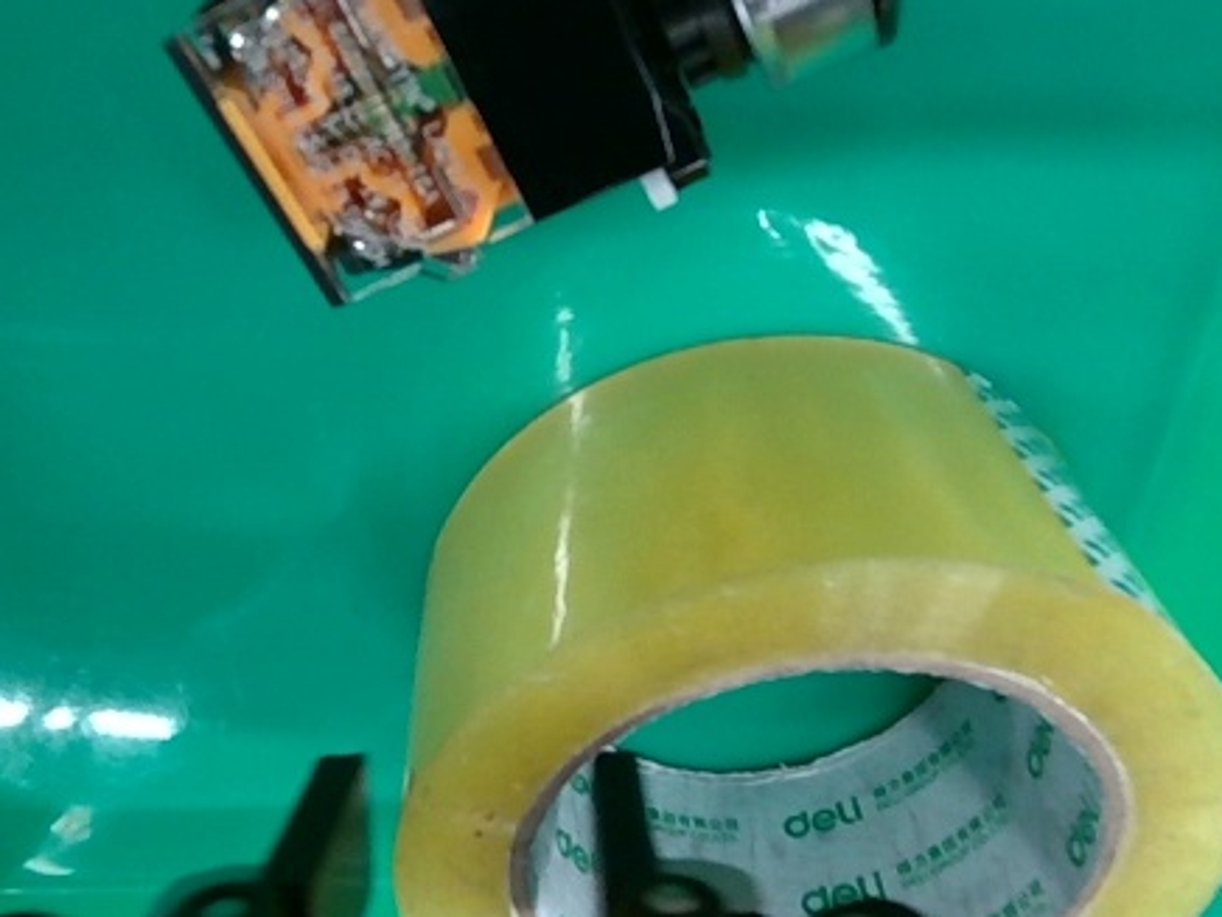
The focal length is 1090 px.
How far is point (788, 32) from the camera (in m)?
0.10
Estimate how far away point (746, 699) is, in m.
0.19
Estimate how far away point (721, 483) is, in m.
0.13
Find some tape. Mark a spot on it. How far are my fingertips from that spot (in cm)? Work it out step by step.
Where the fingertips would meet: at (478, 815), depth ≈ 16.4 cm
Tape: at (819, 559), depth ≈ 12.0 cm
Ahead = object depth − fingertip depth = 12.0 − 16.4 = -4.4 cm
Right of the fingertips ≈ 4.0 cm
Down from the fingertips ≈ -4.5 cm
Total distance = √(ahead² + right² + down²) = √((-4.4)² + 4.0² + (-4.5)²) = 7.5 cm
